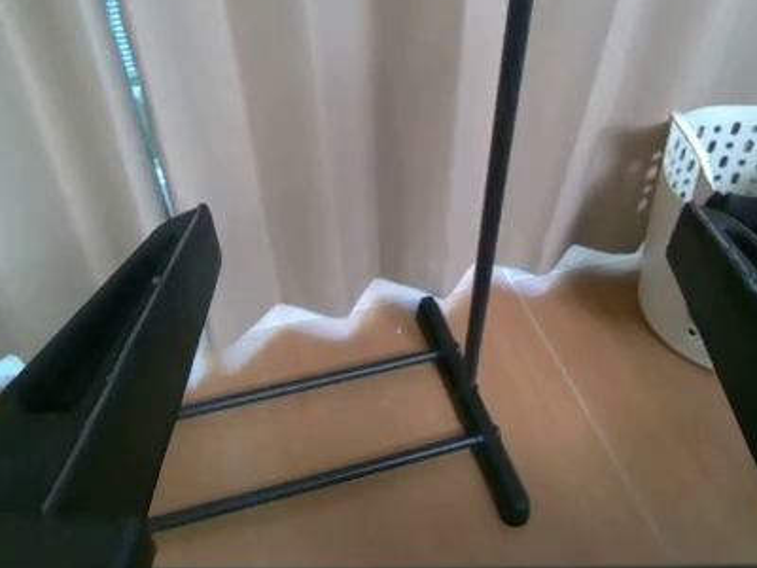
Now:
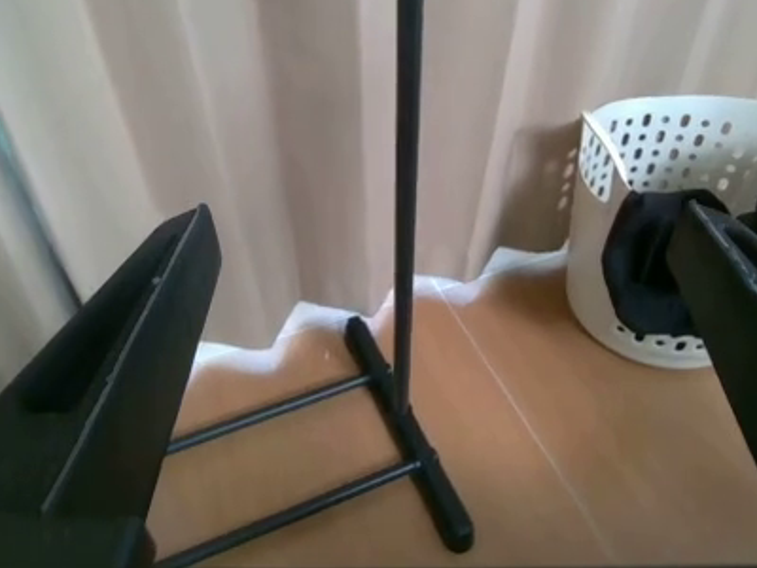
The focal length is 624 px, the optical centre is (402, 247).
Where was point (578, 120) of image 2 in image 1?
[666, 122]
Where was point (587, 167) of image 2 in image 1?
[670, 170]
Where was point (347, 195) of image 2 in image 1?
[434, 178]
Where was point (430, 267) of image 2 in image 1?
[505, 256]
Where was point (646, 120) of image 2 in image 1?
[735, 128]
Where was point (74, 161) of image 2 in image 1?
[196, 124]
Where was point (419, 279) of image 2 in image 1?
[495, 265]
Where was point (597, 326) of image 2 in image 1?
[667, 329]
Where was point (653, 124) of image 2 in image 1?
[742, 132]
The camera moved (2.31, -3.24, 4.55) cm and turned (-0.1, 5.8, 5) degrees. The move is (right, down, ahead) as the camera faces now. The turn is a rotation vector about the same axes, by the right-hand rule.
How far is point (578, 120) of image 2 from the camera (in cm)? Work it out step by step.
Same point in image 1: (666, 122)
Lens distortion: small
With the camera's turn undone = (666, 122) rotated by (0.1, -5.8, -5) degrees = (583, 106)
Shift in y = 106 − 120 = -14 px
Pixels from centre = 106 − 247 = -141 px
Depth = (focal length × move down − pixels from centre × move ahead) / shift = (624 × (-3.24) − (-141) × 4.55) / (-14) = (-2021.76 − (-641.55)) / (-14) = -1380.21 / (-14) = 98.6 cm
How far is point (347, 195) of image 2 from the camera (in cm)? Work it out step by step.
Same point in image 1: (434, 178)
Lens distortion: small
With the camera's turn undone = (434, 178) rotated by (0.1, -5.8, -5) degrees = (365, 177)
Shift in x = 365 − 347 = 18 px
Pixels from centre = 365 − 402 = -37 px
Depth = (focal length × move right − pixels from centre × move ahead) / shift = (624 × 2.31 − (-37) × 4.55) / 18 = (1441.44 − (-168.35)) / 18 = 1609.79 / 18 = 89.4 cm
